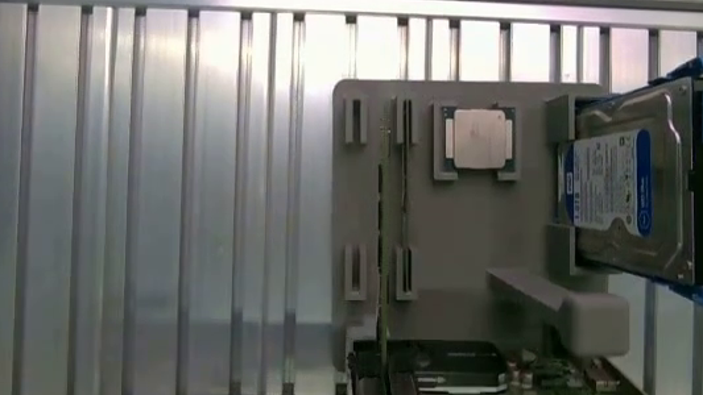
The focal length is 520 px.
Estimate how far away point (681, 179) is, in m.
0.252
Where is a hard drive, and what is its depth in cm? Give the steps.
Pixel: (646, 165)
Endpoints: (644, 276), (655, 82)
Span in the image = sqrt((655 - 644)**2 + (276 - 82)**2) = 194 px
Real span ~ 10.4 cm
Depth = focal length * real span / span in the image = 520 * 10.4 / 194 = 27.9 cm
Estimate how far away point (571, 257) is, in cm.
35.3
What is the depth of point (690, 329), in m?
0.405
